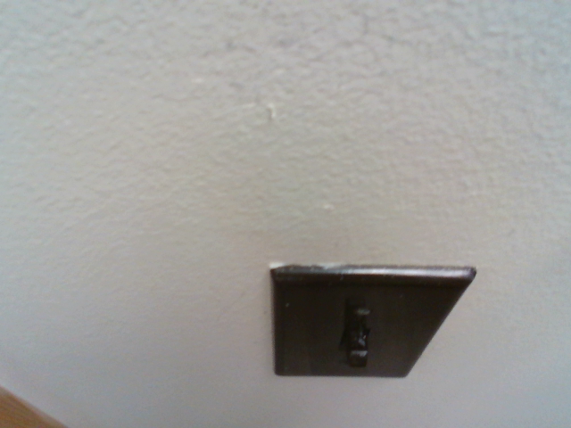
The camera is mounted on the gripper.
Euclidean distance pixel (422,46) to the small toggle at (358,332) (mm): 128
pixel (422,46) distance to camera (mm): 106
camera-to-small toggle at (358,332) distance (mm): 207
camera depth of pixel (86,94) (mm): 115
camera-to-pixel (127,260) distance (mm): 175
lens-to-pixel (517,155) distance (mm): 132
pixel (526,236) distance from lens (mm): 162
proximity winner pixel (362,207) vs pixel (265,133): pixel (265,133)
